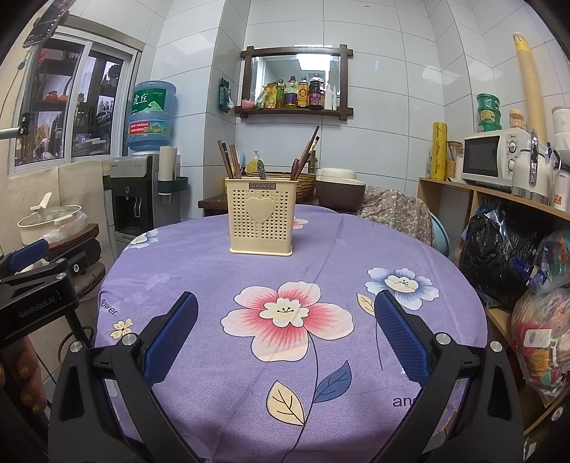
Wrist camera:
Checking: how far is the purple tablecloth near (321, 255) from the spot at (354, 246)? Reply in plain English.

It's about 110 mm.

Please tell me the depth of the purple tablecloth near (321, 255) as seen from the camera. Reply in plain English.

The camera is 464 mm from the purple tablecloth near (321, 255).

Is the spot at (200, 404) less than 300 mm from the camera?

yes

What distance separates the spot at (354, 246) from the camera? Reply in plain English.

Maybe 522 mm.

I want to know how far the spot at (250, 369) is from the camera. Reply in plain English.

Estimated at 185 mm.

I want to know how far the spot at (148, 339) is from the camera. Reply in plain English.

63 mm from the camera.

